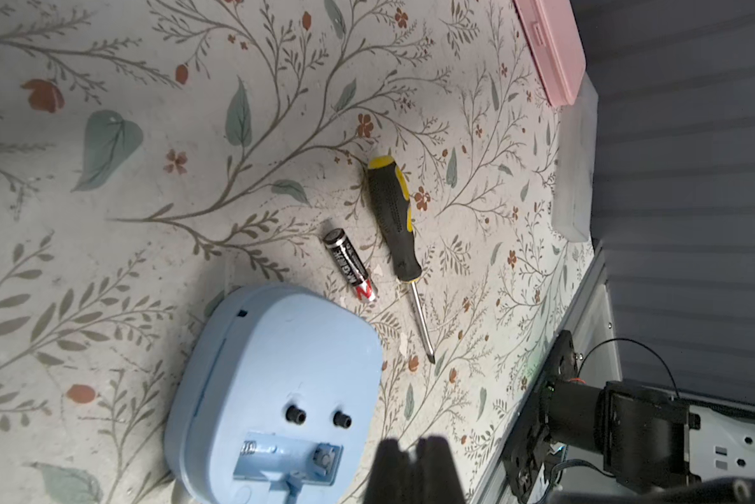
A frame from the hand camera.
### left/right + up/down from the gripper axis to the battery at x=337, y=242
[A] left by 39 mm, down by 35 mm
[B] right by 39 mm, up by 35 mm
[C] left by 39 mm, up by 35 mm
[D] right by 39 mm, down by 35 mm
A

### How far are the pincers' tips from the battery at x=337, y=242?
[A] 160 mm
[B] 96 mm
A

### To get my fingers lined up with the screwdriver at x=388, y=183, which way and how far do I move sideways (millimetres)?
left by 11 mm

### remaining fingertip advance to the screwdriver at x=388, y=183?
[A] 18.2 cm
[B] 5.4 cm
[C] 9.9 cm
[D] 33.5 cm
A

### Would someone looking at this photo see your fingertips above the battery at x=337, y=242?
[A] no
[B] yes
A

